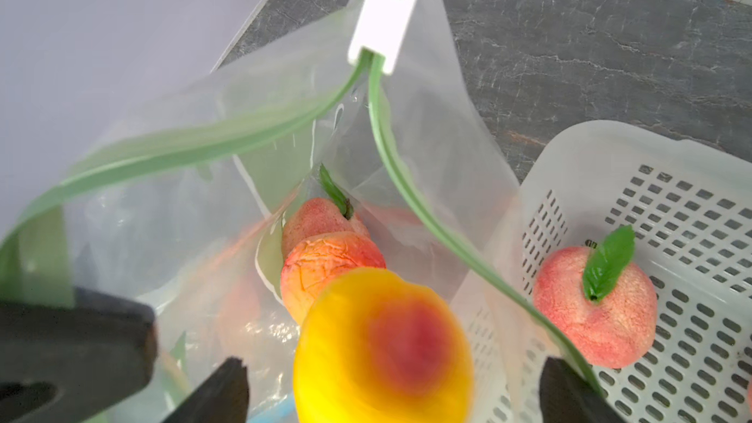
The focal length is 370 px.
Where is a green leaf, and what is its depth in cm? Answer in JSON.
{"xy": [611, 258], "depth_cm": 22.9}
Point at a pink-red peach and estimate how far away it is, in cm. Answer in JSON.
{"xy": [611, 328], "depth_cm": 21.7}
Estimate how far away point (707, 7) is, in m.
0.327
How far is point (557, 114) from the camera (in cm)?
34.1
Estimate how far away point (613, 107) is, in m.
0.326
